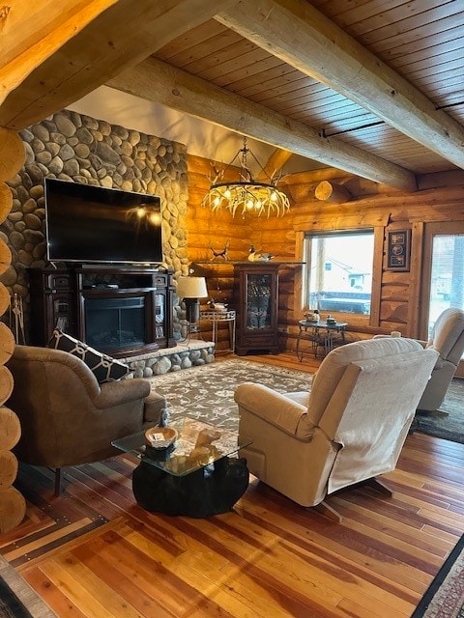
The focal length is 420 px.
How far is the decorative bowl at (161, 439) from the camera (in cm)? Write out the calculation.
Edges: (144, 436), (177, 436)
Physical span ≈ 18.1 cm
Span in pixels = 177 - 144 = 33 px
Depth = focal length * physical span / span in pixels = 420 * 18.1 / 33 = 230.4 cm
